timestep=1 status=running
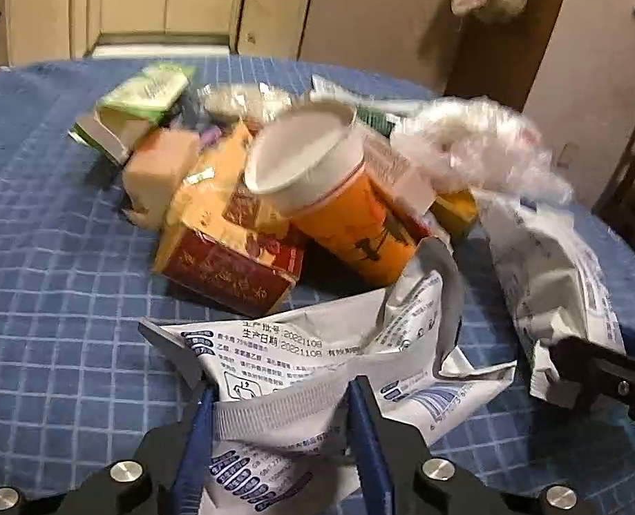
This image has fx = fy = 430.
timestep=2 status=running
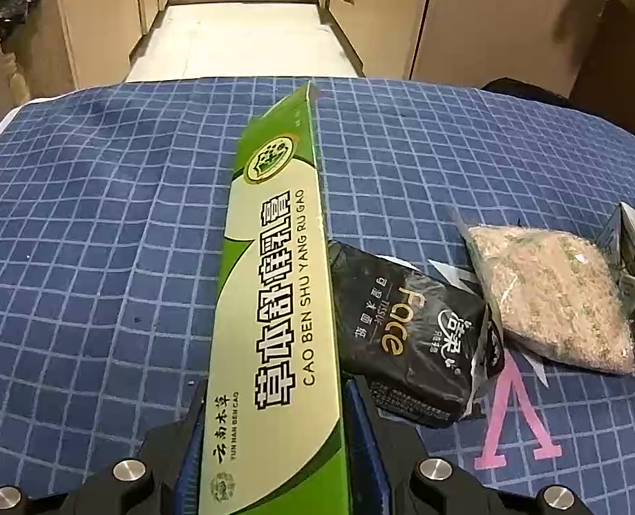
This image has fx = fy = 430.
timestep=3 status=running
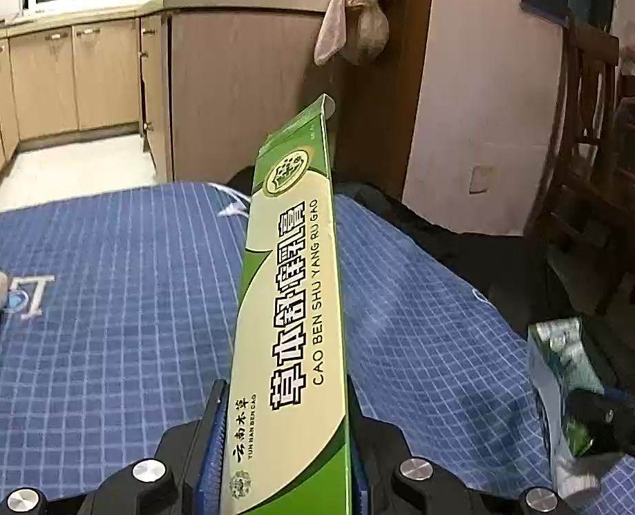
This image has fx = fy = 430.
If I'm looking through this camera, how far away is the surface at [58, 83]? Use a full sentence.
Along the camera's viewing axis, the surface at [58, 83] is 199.7 cm out.

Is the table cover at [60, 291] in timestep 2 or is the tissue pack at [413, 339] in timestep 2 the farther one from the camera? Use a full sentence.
Between the table cover at [60, 291] in timestep 2 and the tissue pack at [413, 339] in timestep 2, the more distant from the lens is the table cover.

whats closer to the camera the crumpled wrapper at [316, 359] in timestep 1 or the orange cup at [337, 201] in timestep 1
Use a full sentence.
For the crumpled wrapper at [316, 359] in timestep 1 versus the orange cup at [337, 201] in timestep 1, closer to the camera is the crumpled wrapper.

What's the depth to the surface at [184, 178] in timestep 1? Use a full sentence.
The camera depth at the surface at [184, 178] in timestep 1 is 20.3 cm.

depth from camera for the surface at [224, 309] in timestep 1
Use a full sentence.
The surface at [224, 309] in timestep 1 has a depth from the camera of 17.9 cm.

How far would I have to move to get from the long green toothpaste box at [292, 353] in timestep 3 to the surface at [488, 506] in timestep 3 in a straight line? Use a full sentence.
A straight line from the long green toothpaste box at [292, 353] in timestep 3 to the surface at [488, 506] in timestep 3 would be 5.8 cm long.

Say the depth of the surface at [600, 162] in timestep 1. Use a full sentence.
The surface at [600, 162] in timestep 1 lies at roughly 129.0 cm from the camera.

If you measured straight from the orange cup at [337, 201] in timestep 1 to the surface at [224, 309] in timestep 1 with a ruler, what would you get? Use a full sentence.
The orange cup at [337, 201] in timestep 1 and the surface at [224, 309] in timestep 1 are 6.8 cm apart.

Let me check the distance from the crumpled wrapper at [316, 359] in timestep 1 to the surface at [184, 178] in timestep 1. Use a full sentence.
The direct distance between the crumpled wrapper at [316, 359] in timestep 1 and the surface at [184, 178] in timestep 1 works out to 12.2 cm.

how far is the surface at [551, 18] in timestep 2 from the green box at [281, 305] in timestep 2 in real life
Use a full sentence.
The direct distance between the green box at [281, 305] in timestep 2 and the surface at [551, 18] in timestep 2 works out to 111.5 cm.

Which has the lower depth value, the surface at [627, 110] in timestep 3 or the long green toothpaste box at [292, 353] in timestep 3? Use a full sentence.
Measured from the camera, the closer of the surface at [627, 110] in timestep 3 and the long green toothpaste box at [292, 353] in timestep 3 is the long green toothpaste box at [292, 353] in timestep 3.

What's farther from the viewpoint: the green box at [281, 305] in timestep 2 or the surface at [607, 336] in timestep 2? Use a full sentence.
Measured from the camera, the farther of the green box at [281, 305] in timestep 2 and the surface at [607, 336] in timestep 2 is the surface at [607, 336] in timestep 2.

